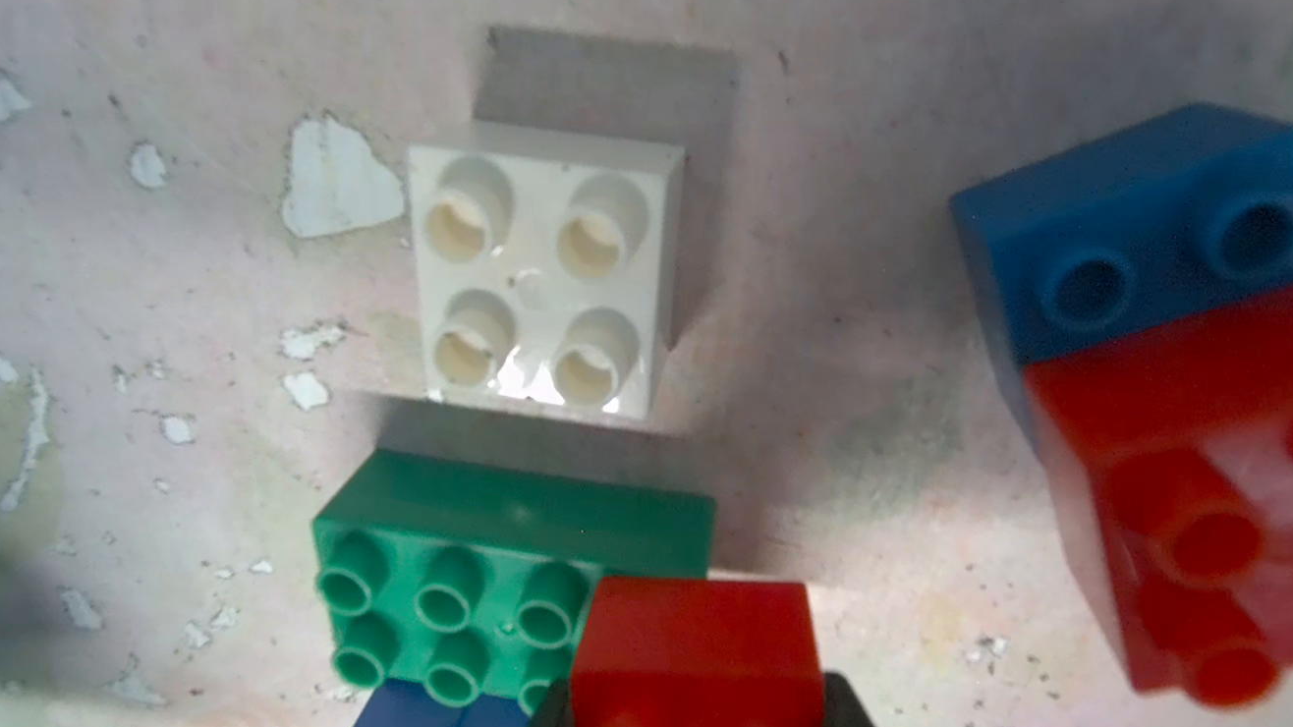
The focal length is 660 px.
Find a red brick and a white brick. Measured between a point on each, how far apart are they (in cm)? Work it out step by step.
Red brick: pixel (696, 659), depth: about 8.6 cm
White brick: pixel (545, 270), depth: about 8.4 cm
Difference in the image plane: about 5.1 cm
Depth difference = 8.6 - 8.4 = 0.2 cm
Straight-line distance = sqrt(difference in the image plane^2 + depth difference^2) = sqrt(5.1^2 + 0.2^2) = 5.1 cm
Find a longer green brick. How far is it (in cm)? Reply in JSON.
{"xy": [483, 592], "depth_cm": 11.0}
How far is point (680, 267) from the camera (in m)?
0.103
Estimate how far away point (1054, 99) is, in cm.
8.7
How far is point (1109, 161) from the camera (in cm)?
8.1
